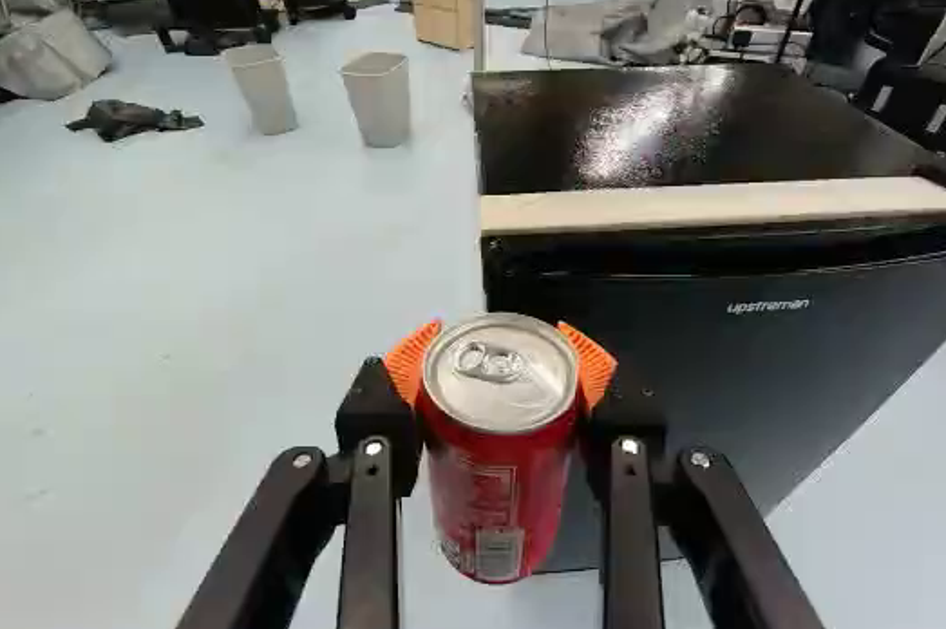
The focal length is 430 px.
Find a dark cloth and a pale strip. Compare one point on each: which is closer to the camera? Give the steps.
Dark cloth: at (116, 120), depth ~ 227.9 cm
Pale strip: at (889, 196), depth ~ 37.5 cm
Compare the depths: 37.5 < 227.9
Closer: pale strip
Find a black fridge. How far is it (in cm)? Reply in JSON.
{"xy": [775, 331], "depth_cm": 38.8}
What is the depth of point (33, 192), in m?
1.909
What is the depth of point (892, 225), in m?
0.352
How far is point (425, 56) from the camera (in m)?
3.431
